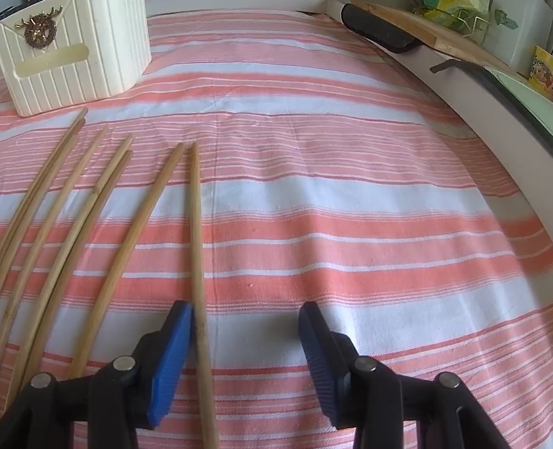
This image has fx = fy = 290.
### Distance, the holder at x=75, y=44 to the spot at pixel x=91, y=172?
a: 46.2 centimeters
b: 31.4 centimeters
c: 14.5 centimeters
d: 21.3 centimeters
c

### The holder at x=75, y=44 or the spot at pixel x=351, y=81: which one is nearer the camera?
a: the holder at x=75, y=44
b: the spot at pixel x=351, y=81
a

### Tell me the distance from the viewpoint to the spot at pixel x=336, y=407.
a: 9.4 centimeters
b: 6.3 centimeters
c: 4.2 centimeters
b

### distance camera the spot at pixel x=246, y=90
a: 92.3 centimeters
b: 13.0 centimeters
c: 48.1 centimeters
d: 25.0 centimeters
d

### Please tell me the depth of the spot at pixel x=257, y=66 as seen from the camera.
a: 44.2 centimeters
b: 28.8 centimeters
b

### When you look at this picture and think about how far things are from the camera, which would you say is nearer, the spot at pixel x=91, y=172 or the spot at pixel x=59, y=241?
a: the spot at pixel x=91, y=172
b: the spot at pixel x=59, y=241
b

